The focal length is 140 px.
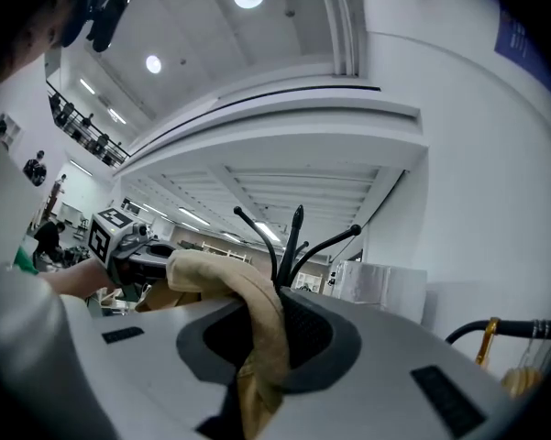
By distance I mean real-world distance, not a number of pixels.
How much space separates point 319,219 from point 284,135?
1946 millimetres

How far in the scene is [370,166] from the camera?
3.767 ft

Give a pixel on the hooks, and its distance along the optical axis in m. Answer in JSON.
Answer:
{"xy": [292, 239], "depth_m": 0.356}

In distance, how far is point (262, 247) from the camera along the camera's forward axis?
18.537ft

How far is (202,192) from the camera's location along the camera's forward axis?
9.494 ft

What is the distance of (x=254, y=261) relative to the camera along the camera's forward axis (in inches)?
216.18

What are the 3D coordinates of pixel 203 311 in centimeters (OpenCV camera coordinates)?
(-4.0, 5.1, 6.4)

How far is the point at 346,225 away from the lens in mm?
2436

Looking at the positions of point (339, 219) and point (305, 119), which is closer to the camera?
point (305, 119)

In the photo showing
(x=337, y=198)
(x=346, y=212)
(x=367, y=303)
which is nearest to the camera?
(x=367, y=303)

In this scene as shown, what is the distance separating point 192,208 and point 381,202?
415.1cm

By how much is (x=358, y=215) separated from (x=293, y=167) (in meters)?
1.203

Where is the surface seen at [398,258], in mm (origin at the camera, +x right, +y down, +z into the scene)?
(877, 273, 785)

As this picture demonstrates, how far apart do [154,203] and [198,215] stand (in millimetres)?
2585

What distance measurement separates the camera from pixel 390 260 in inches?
35.51

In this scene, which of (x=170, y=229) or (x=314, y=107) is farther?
(x=170, y=229)

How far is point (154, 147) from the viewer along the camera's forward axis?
5.298 ft

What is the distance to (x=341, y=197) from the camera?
1724 millimetres
